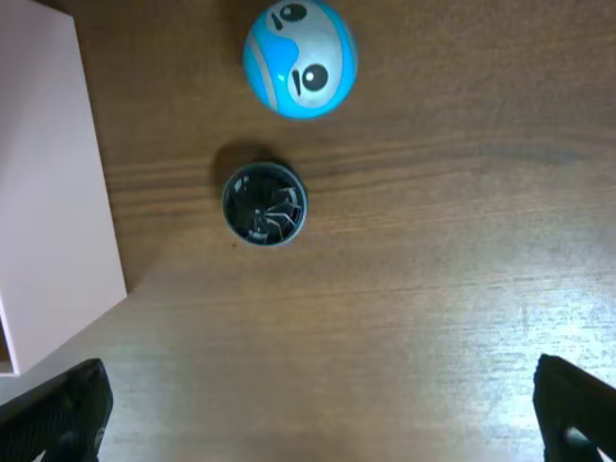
Would you say the spot at pixel (575, 137) sits under 50 cm away from the camera? (Y/N) -> Y
Say which is more distant from the camera: the spot at pixel (28, 298) or the spot at pixel (262, 404). -> the spot at pixel (262, 404)
Out of the spot at pixel (481, 249) and the spot at pixel (73, 345), which is closer in? -> the spot at pixel (481, 249)
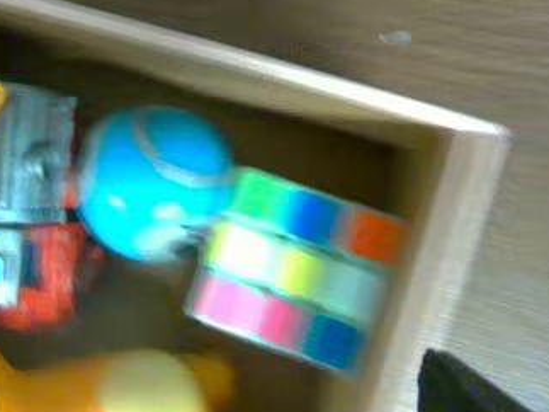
Would you say the spot at pixel (150, 62) sits under 42 cm away from the camera? (Y/N) -> Y
Say which is more distant from the camera: the spot at pixel (481, 240) or the spot at pixel (85, 237). -> the spot at pixel (481, 240)
Out of the spot at pixel (140, 121) and the spot at pixel (255, 14), which is closer in? -> the spot at pixel (140, 121)
